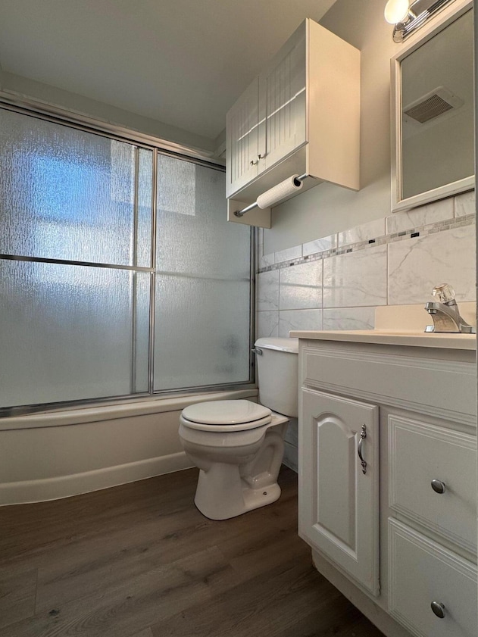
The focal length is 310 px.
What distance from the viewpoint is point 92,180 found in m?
1.69

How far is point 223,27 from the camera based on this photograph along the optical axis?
5.27 ft

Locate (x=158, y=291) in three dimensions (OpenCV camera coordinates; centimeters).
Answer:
(-48, -16, 185)

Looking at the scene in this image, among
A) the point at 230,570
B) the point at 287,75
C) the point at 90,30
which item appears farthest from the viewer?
the point at 90,30

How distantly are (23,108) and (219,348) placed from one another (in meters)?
1.62

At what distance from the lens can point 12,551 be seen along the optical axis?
114cm

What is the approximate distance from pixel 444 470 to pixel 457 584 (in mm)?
208

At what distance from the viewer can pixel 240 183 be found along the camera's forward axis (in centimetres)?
169

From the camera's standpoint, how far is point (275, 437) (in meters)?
1.54

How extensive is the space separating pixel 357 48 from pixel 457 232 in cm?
101

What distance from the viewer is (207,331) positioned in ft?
6.57

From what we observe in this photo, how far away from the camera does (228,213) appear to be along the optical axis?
6.08 feet

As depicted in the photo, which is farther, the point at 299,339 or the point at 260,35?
the point at 260,35

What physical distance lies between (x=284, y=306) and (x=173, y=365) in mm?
755

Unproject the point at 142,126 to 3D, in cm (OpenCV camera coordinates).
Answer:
(-70, -139, 225)

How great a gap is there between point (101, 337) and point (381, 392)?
145 cm

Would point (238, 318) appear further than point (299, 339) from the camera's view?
Yes

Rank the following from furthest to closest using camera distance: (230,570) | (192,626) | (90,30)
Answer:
(90,30)
(230,570)
(192,626)

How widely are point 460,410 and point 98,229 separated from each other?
1.75m

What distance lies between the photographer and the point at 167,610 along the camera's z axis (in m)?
0.90

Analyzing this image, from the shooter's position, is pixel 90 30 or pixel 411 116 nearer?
pixel 411 116

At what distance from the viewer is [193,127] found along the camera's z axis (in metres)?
2.39

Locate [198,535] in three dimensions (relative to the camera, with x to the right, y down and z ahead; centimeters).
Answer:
(-16, 85, 123)
